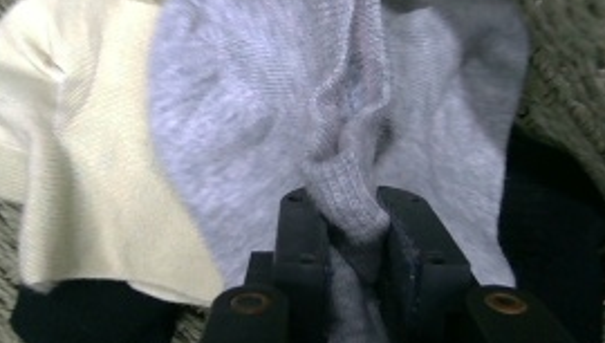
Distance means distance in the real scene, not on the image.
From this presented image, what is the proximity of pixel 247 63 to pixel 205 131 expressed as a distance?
0.69 inches

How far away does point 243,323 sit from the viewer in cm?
6.5

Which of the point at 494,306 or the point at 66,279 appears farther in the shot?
the point at 66,279

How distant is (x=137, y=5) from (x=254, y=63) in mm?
53

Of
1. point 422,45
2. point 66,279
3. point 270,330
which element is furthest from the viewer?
point 66,279

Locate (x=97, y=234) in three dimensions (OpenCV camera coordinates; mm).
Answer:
(-57, 18, 135)

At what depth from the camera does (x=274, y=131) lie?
0.109 metres

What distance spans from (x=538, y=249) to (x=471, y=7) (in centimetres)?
5.6

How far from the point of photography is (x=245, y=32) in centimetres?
10.5

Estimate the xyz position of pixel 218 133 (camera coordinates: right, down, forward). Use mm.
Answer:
(-19, -8, 110)

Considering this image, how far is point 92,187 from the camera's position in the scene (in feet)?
0.440

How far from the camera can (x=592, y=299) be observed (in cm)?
9.9

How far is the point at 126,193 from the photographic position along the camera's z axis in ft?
0.442

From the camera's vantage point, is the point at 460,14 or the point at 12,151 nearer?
the point at 460,14

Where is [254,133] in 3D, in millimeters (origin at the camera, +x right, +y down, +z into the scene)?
(-11, -8, 110)

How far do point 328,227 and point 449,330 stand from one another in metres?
0.030

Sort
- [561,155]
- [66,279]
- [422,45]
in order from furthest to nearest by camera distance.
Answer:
1. [561,155]
2. [66,279]
3. [422,45]

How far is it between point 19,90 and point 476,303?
0.461ft

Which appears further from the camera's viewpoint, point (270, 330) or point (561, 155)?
point (561, 155)

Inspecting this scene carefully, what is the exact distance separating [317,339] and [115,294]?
87 mm

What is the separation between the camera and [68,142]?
13.4 centimetres

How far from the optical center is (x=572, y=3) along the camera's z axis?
0.413ft

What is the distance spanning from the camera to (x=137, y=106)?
134 mm
